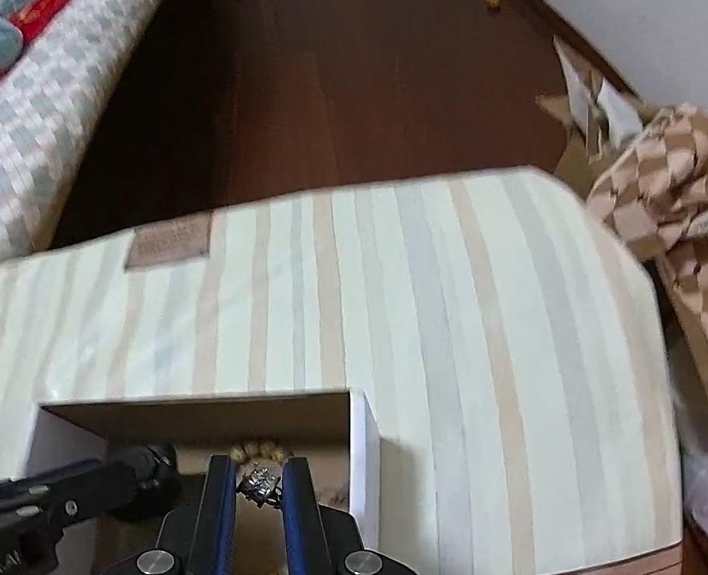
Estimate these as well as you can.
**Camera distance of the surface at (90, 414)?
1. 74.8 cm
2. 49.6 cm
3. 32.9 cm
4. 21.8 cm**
4

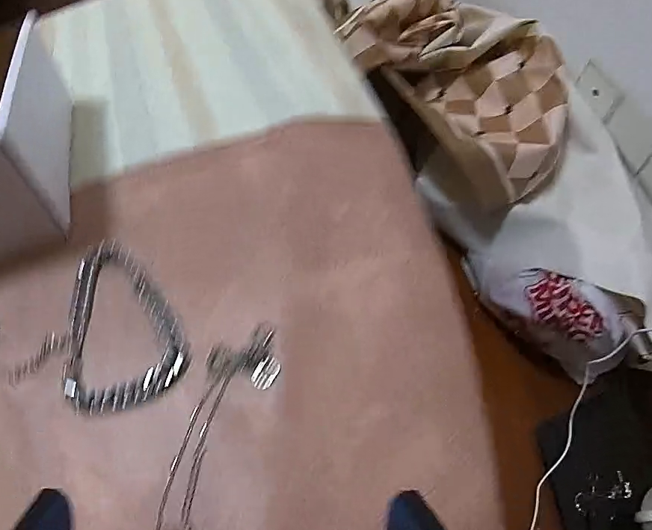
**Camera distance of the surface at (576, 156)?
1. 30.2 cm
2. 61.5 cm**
2

